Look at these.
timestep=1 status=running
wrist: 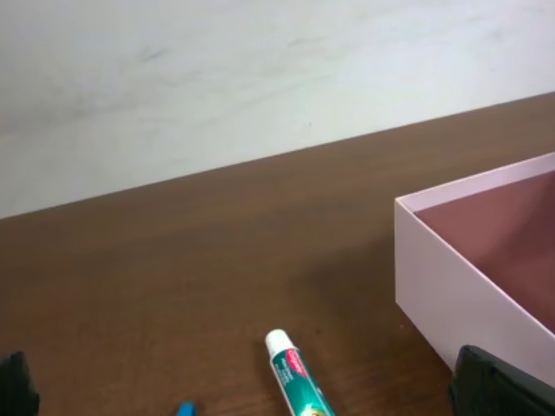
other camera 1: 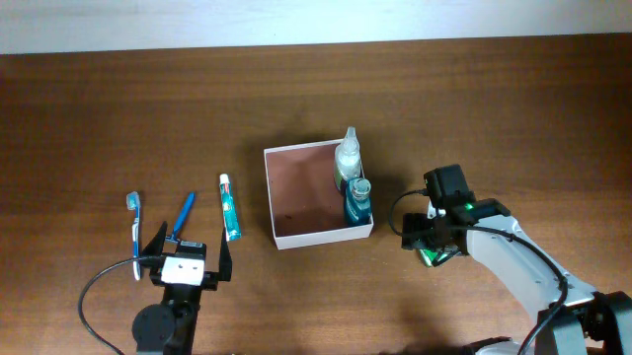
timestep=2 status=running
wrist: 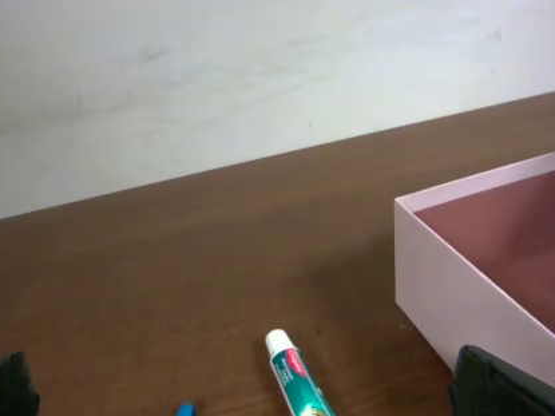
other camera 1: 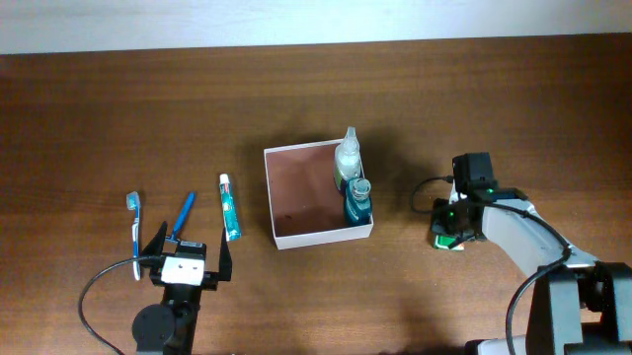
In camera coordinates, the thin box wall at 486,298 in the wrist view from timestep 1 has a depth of 0.223 metres.
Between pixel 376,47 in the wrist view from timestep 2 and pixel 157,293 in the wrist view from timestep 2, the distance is 0.416 metres.
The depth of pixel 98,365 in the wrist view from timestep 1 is 0.324 metres.
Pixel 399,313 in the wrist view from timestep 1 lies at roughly 0.331 metres from the camera.
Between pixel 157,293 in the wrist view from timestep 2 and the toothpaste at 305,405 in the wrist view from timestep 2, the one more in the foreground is the toothpaste at 305,405 in the wrist view from timestep 2.
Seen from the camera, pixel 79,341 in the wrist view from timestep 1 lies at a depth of 0.349 metres.
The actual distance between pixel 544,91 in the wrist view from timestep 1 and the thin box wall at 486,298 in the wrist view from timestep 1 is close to 0.559 metres.
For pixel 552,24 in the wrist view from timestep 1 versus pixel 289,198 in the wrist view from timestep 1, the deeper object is pixel 552,24 in the wrist view from timestep 1.
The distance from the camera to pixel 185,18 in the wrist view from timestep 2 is 0.512 metres.
